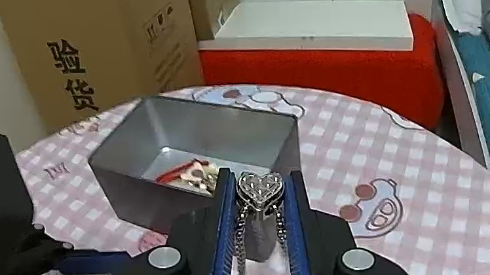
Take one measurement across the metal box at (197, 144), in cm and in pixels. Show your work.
Actual span ≈ 14.3 cm
Edges: (103, 191), (266, 112)
Span in the image = √((266 − 103)² + (191 − 112)²) = 181 px
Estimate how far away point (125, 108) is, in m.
0.459
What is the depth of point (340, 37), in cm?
120.5
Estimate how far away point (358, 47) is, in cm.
120.2
